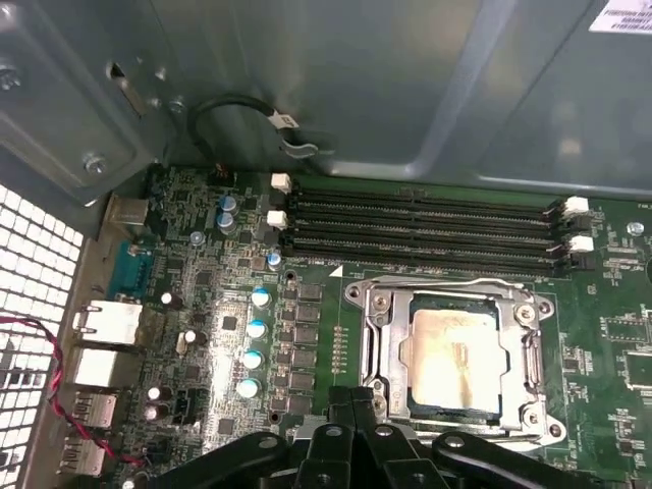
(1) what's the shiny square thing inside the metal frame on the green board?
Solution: it's a computer processor sitting in its socket.
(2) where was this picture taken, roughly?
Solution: it's the inside of an open metal computer case.
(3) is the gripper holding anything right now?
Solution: nothing that i can see
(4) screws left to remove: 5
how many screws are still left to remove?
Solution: there are 5 screws left to remove.
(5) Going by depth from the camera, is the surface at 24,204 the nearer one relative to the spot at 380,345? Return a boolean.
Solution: True
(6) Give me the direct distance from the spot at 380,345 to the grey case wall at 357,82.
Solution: About 11 cm
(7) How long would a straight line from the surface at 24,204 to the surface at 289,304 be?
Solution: About 11 cm
